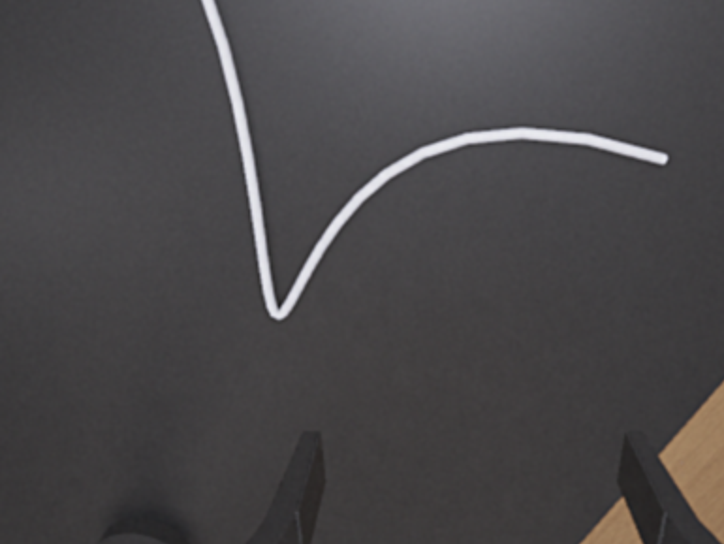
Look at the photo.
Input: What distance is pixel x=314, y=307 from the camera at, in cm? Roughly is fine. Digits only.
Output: 44
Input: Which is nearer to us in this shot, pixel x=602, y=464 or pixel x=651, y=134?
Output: pixel x=651, y=134
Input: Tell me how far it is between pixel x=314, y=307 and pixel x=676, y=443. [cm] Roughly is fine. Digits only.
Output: 141
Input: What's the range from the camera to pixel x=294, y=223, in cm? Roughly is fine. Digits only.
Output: 42
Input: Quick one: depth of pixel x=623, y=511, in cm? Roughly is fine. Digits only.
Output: 156
